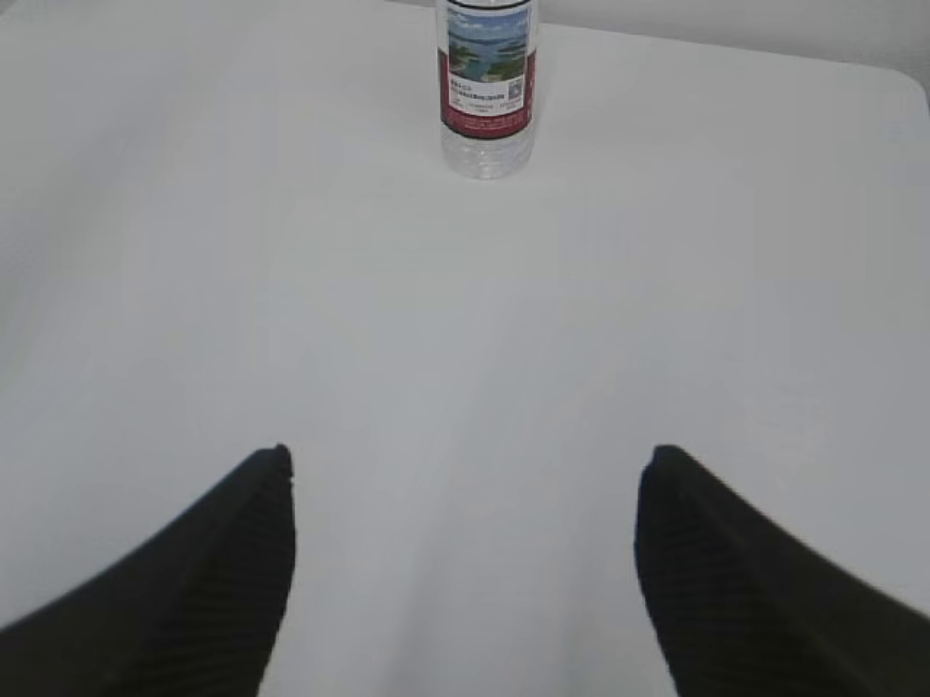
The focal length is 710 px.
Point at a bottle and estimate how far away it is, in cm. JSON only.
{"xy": [488, 37], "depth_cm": 41.2}
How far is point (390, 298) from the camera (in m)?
0.429
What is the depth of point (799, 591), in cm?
7.6
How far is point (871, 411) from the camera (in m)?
0.379
